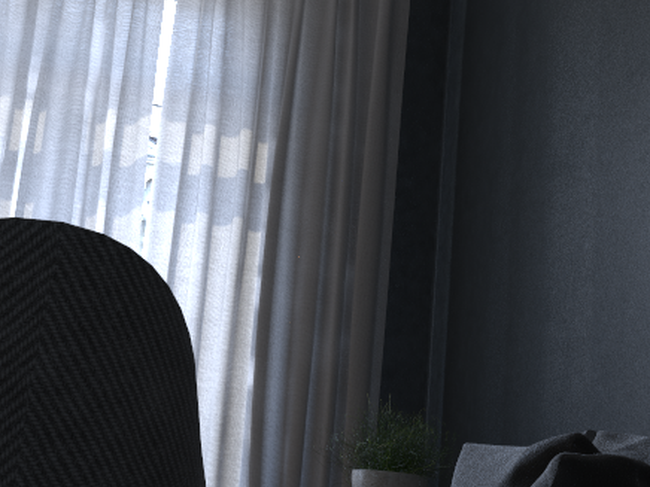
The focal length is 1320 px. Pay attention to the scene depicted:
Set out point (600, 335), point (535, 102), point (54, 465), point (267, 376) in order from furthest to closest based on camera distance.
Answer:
point (267, 376) → point (535, 102) → point (600, 335) → point (54, 465)

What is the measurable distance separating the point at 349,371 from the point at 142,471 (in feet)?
11.5

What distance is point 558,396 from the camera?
394 cm

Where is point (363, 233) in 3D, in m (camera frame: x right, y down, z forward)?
(0.14, -0.04, 5.07)

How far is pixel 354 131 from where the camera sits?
16.9 feet

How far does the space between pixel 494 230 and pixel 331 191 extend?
2.39ft

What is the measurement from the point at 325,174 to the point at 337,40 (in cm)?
57

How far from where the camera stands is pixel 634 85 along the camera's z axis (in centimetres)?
365

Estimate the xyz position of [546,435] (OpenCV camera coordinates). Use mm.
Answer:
(650, 563, 3995)

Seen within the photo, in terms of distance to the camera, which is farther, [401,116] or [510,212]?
[401,116]

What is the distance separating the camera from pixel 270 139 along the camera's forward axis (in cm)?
511

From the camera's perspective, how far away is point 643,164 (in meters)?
3.54

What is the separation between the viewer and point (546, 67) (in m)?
4.35

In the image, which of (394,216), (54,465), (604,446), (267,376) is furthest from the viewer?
(394,216)

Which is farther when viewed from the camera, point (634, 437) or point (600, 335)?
point (600, 335)

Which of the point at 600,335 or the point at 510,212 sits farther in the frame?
the point at 510,212

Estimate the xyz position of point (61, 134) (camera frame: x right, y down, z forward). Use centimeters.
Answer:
(-99, -41, 492)

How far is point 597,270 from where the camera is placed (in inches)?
148

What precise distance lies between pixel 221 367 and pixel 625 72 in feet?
6.38

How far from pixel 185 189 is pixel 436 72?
1.24 m

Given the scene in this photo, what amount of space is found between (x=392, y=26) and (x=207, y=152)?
36.5 inches

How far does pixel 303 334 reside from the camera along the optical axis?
4945mm

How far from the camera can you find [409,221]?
5.35 meters
